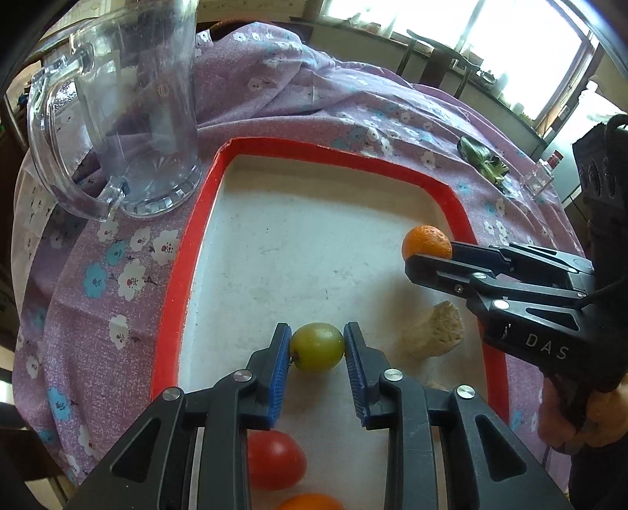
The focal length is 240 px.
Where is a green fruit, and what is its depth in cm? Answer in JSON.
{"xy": [317, 346], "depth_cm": 10.6}
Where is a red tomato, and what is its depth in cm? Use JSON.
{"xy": [278, 464], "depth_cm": 7.8}
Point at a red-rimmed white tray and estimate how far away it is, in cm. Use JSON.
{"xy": [295, 231], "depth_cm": 16.5}
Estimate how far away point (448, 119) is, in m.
0.422
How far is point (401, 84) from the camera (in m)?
0.560
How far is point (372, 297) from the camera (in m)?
0.156
